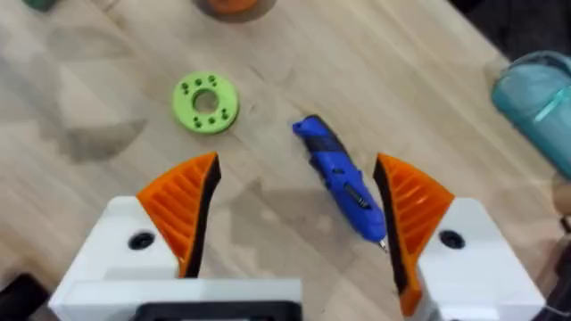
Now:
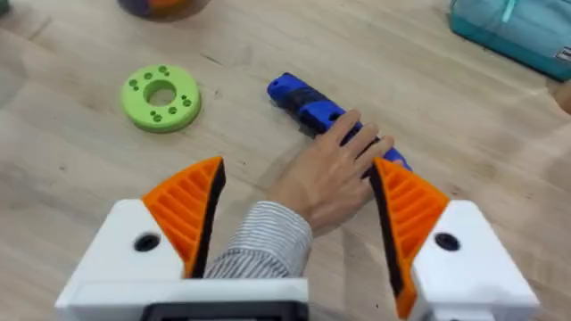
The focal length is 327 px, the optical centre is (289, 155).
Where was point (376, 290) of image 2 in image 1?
out of view
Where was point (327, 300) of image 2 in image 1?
out of view
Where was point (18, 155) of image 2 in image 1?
out of view
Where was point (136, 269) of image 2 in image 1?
on the gripper
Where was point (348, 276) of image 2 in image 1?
out of view
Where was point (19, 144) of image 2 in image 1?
out of view
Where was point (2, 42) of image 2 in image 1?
out of view
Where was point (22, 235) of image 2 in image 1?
out of view
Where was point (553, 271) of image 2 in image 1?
out of view
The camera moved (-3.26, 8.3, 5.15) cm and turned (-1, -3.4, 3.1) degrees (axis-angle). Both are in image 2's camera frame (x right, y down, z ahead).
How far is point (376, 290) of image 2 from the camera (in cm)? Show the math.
In image 1: out of view, so can't triangulate
Depth ≈ 41.1 cm
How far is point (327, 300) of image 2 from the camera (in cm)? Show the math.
In image 1: out of view, so can't triangulate
Depth ≈ 40.6 cm
